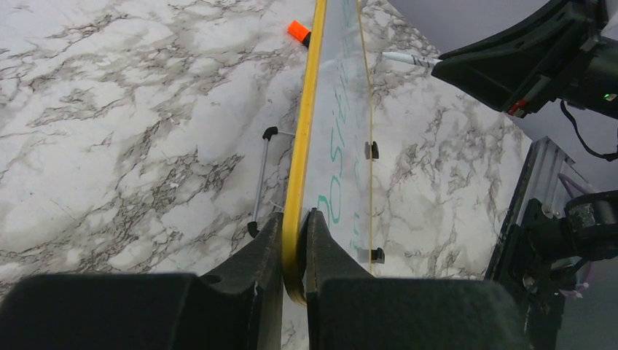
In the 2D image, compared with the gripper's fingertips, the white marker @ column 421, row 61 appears higher.
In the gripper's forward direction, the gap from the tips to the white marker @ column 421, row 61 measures 0.234 meters.
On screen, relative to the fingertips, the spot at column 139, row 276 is lower.
